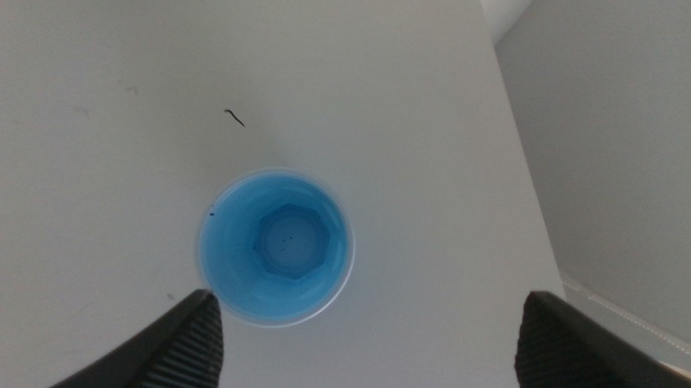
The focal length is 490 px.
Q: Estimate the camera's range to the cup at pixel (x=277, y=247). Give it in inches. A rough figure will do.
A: Roughly 12 inches from the viewpoint.
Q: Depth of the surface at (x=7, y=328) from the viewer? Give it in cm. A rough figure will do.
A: 31 centimetres.
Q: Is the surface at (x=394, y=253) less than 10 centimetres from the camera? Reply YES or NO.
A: NO
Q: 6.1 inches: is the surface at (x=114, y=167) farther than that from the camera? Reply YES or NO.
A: YES
